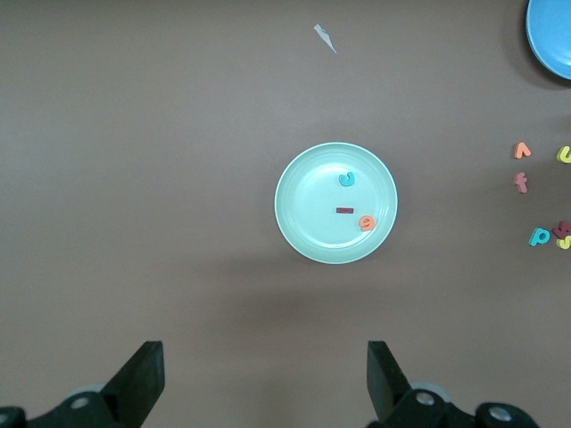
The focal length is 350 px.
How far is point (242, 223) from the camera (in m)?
0.592
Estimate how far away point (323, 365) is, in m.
0.616
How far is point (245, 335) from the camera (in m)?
0.615
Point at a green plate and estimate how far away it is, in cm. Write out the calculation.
Location: (316, 185)
Edge pixels: (293, 246), (379, 160)
Size in pixels = √((379 − 293)² + (246 − 160)²) = 122 px
Actual size ≈ 19.6 cm
Distance = focal length × actual size ÷ size in pixels = 350 × 19.6 ÷ 122 = 56.2 cm
